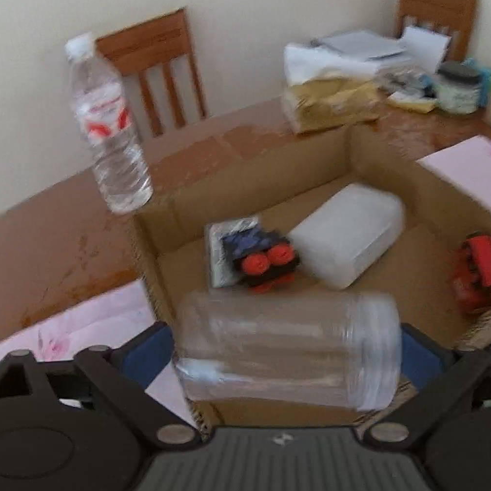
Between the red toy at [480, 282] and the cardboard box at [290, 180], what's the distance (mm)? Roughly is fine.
214
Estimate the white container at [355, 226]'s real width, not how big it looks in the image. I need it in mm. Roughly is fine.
63
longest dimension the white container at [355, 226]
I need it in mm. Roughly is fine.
95
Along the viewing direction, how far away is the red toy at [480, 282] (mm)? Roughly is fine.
236
